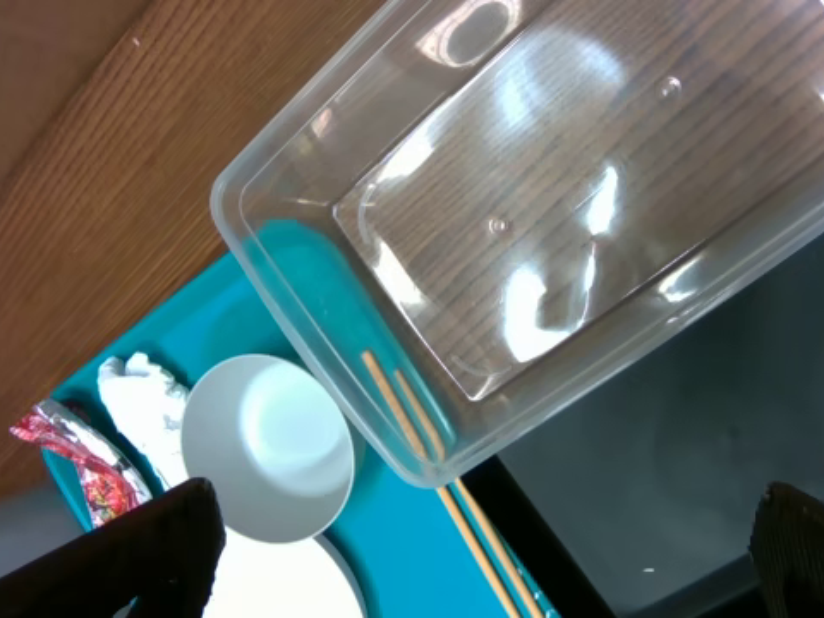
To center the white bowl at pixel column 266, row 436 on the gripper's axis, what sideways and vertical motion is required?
Left by 153mm / down by 172mm
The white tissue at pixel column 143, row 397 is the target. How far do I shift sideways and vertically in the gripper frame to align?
Left by 239mm / down by 146mm
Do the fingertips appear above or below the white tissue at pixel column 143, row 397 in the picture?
Below
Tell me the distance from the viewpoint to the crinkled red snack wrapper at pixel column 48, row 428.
392mm
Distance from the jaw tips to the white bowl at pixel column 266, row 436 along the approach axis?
241mm
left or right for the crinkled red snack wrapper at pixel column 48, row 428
Left
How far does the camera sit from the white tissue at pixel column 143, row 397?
385mm
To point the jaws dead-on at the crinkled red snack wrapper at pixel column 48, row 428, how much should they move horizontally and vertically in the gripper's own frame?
Left by 312mm / down by 170mm
